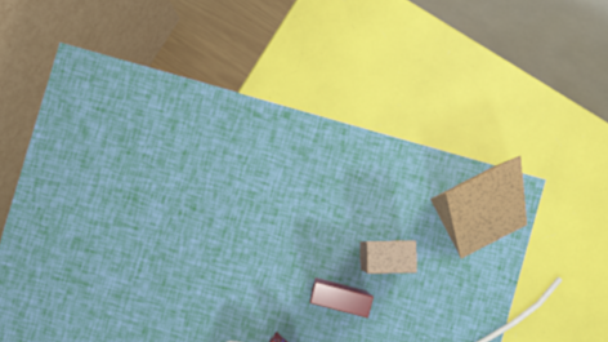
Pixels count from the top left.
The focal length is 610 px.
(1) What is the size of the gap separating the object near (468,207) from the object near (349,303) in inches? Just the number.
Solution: 3
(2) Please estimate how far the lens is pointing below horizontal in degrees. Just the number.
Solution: 83
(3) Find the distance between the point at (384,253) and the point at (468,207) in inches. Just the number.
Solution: 3
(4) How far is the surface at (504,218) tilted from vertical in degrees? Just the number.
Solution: 43
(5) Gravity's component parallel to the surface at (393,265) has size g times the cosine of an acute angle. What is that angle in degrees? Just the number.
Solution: 89
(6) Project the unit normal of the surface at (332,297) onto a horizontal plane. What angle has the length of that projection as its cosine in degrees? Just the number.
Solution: 90
